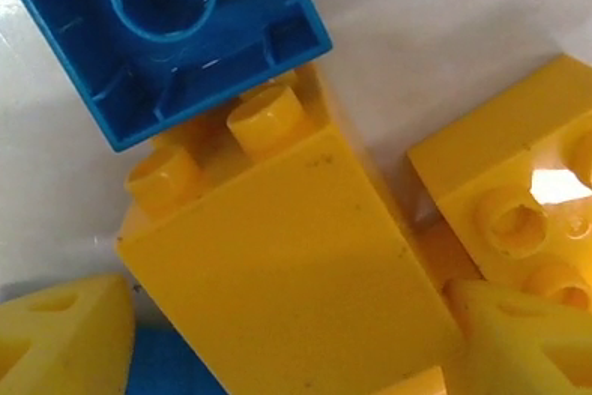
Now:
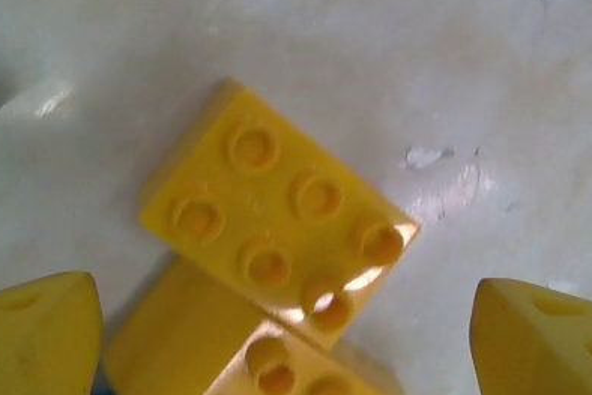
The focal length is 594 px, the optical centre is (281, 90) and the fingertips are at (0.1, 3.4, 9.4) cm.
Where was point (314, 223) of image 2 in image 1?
out of view
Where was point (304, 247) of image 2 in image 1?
out of view
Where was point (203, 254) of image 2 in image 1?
[495, 264]
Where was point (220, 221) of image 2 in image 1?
[541, 238]
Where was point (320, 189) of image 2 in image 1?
out of view
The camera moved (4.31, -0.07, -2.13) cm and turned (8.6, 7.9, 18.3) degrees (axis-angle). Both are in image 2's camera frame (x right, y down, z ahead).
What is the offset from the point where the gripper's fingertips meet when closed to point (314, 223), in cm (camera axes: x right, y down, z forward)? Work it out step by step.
Same point in image 1: out of view, so can't triangulate
Depth ≈ 11.0 cm
Right of the camera = (x - centre x) * depth / focal length = (314 - 281) * 11.0 / 594 = 0.6 cm
Down from the camera = (y - centre y) * depth / focal length = (223 - 90) * 11.0 / 594 = 2.5 cm
Offset = (right, down, depth) - fingertips = (0.6, 2.5, 11.0) - (0.1, 3.4, 9.4) = (0.5, -0.9, 1.6) cm
Is that point where the fingertips would close? no
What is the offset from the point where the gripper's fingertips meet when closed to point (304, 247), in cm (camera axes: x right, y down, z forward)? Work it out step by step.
Same point in image 1: out of view, so can't triangulate
Depth ≈ 11.3 cm
Right of the camera = (x - centre x) * depth / focal length = (304 - 281) * 11.3 / 594 = 0.4 cm
Down from the camera = (y - centre y) * depth / focal length = (247 - 90) * 11.3 / 594 = 3.0 cm
Offset = (right, down, depth) - fingertips = (0.4, 3.0, 11.3) - (0.1, 3.4, 9.4) = (0.3, -0.4, 1.9) cm
Is that point where the fingertips would close? no
